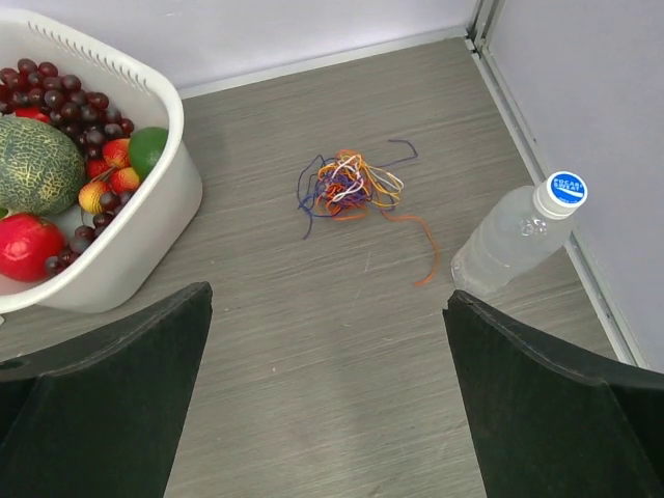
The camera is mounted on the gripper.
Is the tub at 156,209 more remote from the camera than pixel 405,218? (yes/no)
no
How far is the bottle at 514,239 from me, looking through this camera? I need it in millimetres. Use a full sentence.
The z-distance from the camera to the bottle at 514,239 is 342 mm.
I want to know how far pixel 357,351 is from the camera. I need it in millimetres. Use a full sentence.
Pixel 357,351 is at a depth of 458 mm.
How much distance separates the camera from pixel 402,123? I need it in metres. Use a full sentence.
The camera sees pixel 402,123 at a depth of 0.564 m.
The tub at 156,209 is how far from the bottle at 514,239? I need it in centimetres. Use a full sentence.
distance from the bottle at 514,239 to the tub at 156,209 is roughly 34.2 cm
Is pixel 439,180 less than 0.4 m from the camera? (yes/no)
no
